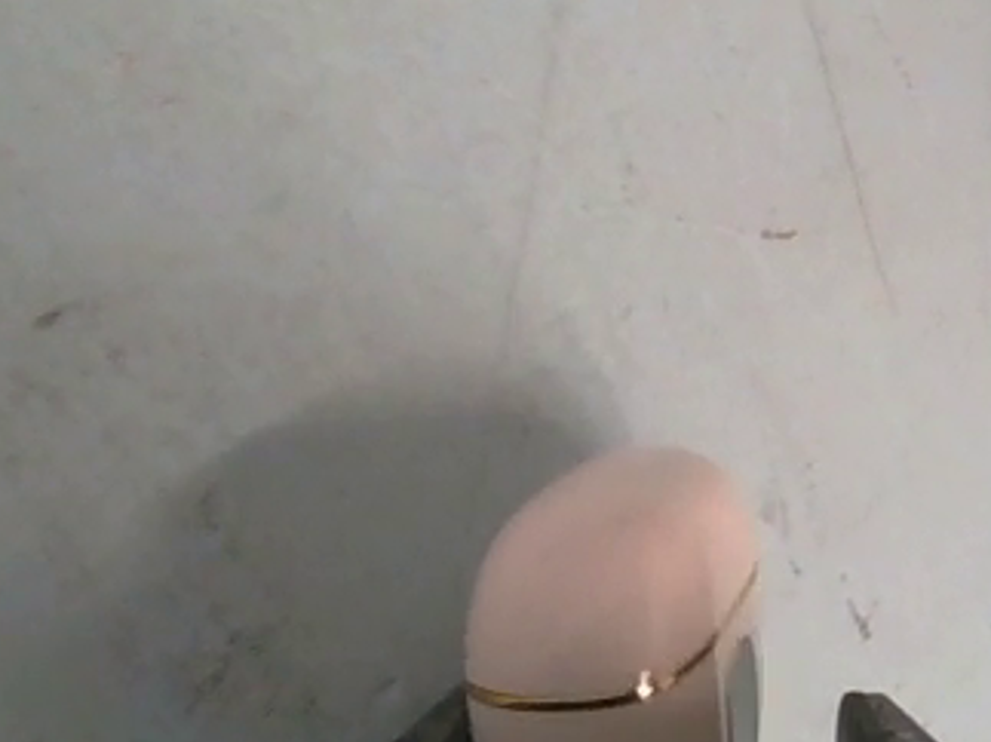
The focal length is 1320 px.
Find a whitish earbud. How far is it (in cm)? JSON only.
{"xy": [612, 669], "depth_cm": 11.6}
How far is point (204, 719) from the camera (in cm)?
13.2
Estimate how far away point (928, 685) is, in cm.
21.3
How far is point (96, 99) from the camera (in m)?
0.12
